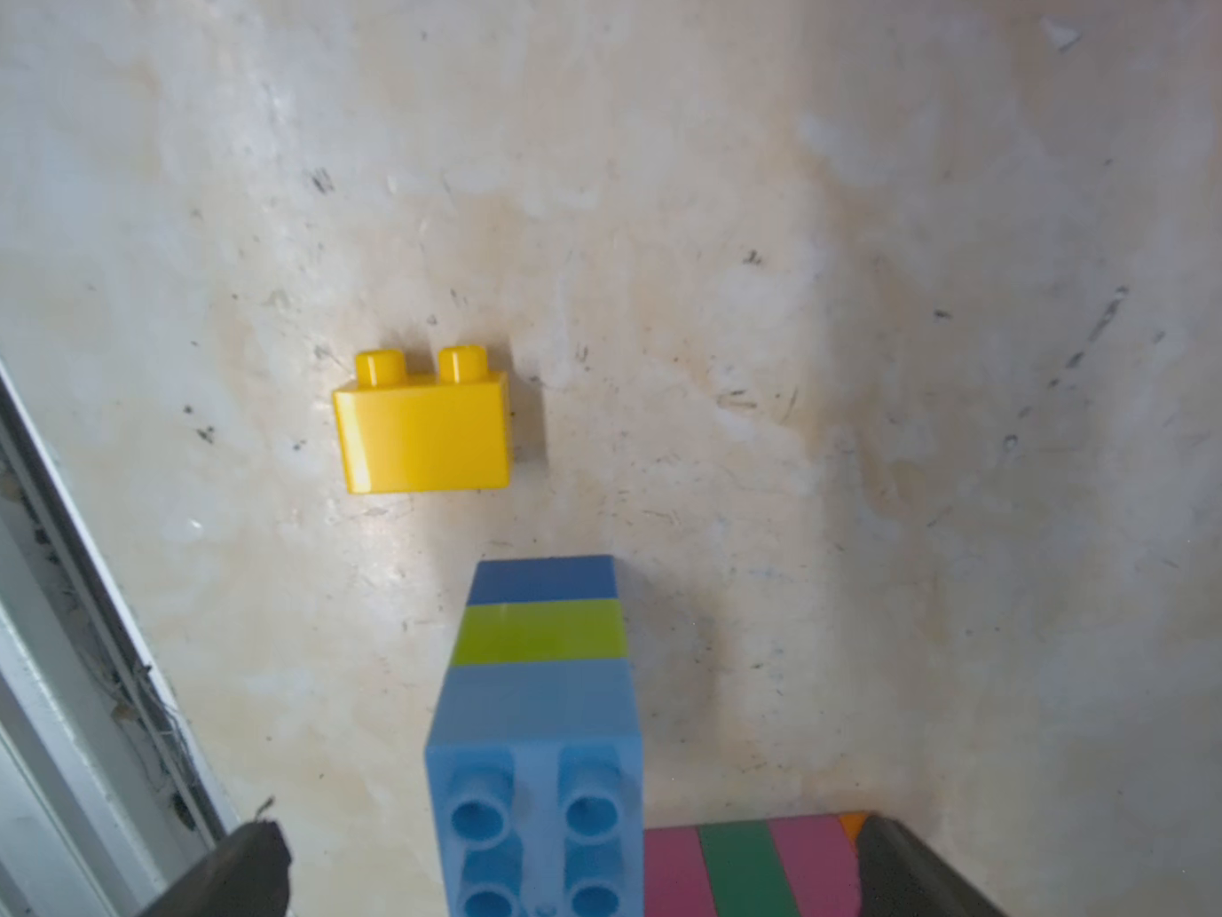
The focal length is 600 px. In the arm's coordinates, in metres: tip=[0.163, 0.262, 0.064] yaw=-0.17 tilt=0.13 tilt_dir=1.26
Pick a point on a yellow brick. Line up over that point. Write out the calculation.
Yellow brick: pixel (426, 430)
Going straight down, the gripper lands at: (577, 835)
Offset right in the picture ≈ -0.028 m
Offset up in the picture ≈ 0.052 m
Picture right, in the arm's axes = (cos(yaw), sin(yaw)) = (cos(-0.17), sin(-0.17)) = (0.986, -0.169)
Picture up, in the arm's axes = (-sin(yaw), cos(yaw)) = (0.169, 0.986)
Move = offset right · picture right + offset up · picture up = -0.028 · (0.986, -0.169) + 0.052 · (0.169, 0.986) = (-0.019, 0.056) m
Target = tip + move = (0.163, 0.262) + (-0.019, 0.056) = (0.144, 0.318) m
Length of the move = √((-0.019)² + 0.056²) = 0.059 m
Already lined up (within 0.02 m)? 0.059 ≥ 0.02, so no
